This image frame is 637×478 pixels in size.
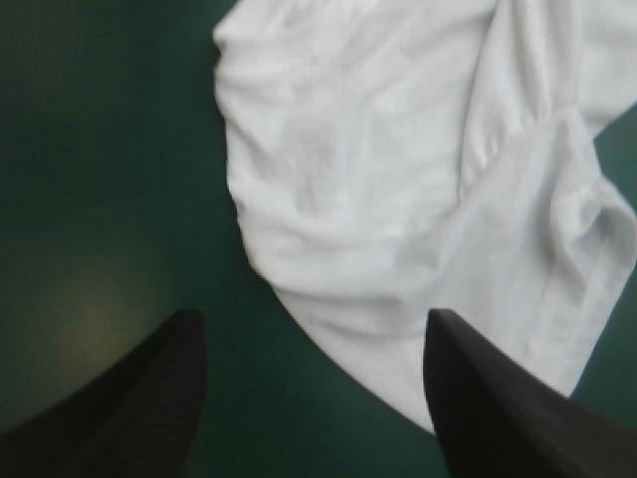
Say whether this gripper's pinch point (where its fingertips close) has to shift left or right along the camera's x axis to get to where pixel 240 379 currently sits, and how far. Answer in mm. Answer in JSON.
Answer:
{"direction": "left", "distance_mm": 40}

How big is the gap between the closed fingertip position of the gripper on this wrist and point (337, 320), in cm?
13.8

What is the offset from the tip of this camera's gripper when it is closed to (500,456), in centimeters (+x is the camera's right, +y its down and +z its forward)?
(2.7, 0.6, -4.3)

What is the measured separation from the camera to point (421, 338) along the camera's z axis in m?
0.255

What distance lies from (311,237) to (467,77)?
12.2cm

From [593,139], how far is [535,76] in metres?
0.046

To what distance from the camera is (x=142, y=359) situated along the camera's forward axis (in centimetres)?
9.0

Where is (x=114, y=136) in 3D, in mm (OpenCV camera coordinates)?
(-106, -41, 264)

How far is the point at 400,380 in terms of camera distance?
249 mm

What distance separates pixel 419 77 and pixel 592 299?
150mm

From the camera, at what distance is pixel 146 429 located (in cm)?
8.2

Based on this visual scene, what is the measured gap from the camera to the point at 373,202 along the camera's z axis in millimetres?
254

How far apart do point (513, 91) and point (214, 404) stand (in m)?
0.230

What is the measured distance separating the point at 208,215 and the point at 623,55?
24.3cm

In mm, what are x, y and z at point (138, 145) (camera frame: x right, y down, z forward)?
(-94, -37, 264)

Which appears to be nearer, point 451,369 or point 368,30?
point 451,369

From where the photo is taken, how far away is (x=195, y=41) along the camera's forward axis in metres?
0.270

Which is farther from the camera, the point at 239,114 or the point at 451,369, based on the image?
the point at 239,114

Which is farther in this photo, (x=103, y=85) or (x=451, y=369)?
(x=103, y=85)

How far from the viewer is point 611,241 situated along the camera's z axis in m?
0.266

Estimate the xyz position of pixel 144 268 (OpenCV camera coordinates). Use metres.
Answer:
(-0.089, 0.028, 0.259)

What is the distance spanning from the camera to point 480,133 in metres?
0.265

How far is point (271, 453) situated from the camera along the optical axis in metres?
0.253

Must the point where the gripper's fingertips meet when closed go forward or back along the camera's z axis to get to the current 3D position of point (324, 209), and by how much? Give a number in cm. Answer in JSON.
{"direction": "forward", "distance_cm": 13.4}

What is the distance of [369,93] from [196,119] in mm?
94
